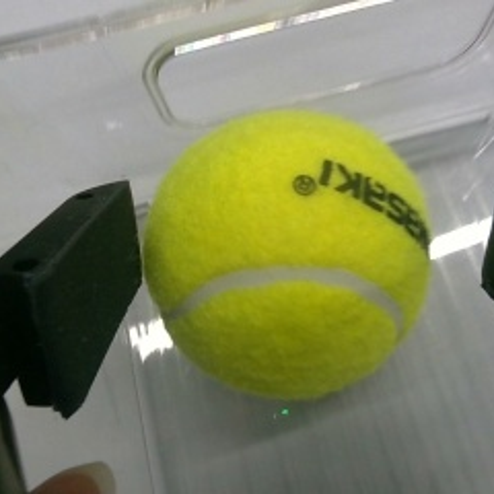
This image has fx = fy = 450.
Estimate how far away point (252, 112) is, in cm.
16.9
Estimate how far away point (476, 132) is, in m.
0.16
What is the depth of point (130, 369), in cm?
14.1
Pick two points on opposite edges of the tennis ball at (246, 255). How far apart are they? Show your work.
Actual size ~ 5.8 cm
Edge pixels: (145, 255), (427, 255)
Size in the image = 427 - 145 = 282 px
